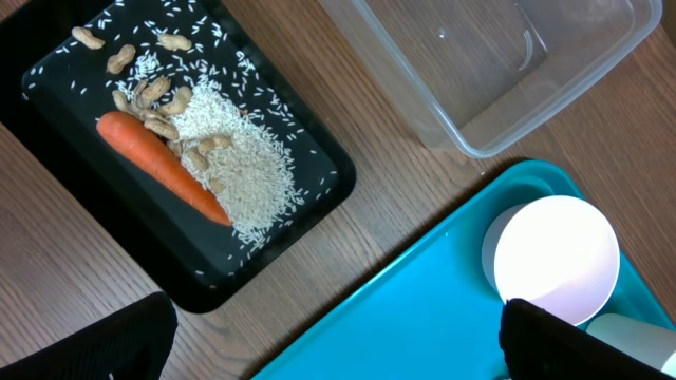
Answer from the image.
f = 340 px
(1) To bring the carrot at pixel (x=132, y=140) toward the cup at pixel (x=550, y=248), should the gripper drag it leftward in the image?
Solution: no
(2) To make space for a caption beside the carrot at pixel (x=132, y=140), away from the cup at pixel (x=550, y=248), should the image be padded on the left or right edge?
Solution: left
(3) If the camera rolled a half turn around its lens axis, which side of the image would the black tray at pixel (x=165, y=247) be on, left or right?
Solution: right
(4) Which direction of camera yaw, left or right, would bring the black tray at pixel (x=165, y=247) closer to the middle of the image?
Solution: left
